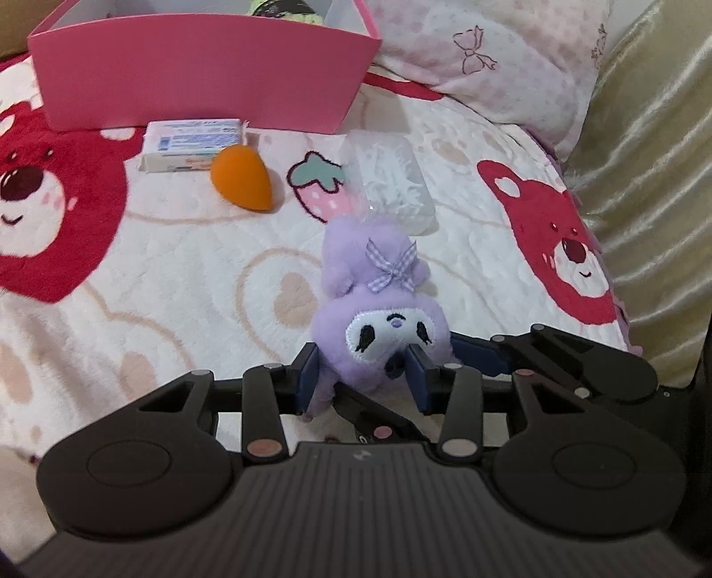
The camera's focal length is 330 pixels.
Along the camera's viewing axis, pixel <152, 152> is 198 mm out.
Along the camera's viewing axis, pixel <451, 262> is 268 mm out.
Along the camera's viewing axis, pixel <171, 303> is 176 mm out.
Along the camera's viewing axis, pixel <258, 73> is 211 mm out.
Along the camera's viewing axis, pixel <411, 90> is 379 mm out.
Along the camera's viewing axis, pixel <209, 509> is 42 mm out.
